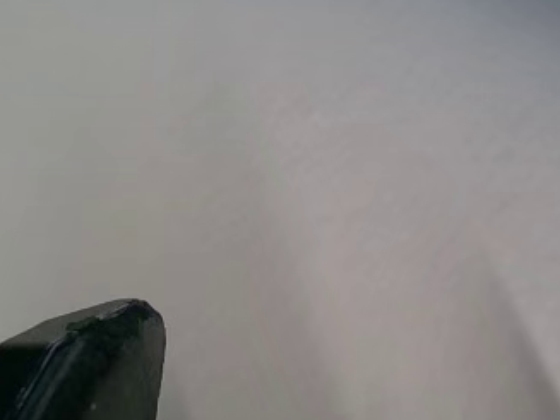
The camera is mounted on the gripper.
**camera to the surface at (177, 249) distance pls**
17.1cm or so.

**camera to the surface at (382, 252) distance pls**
16.2cm or so.

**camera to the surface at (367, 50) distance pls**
19.8cm or so.

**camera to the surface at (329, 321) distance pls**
15.4cm or so.

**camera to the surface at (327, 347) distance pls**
15.1cm or so.

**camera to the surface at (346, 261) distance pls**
16.2cm or so.

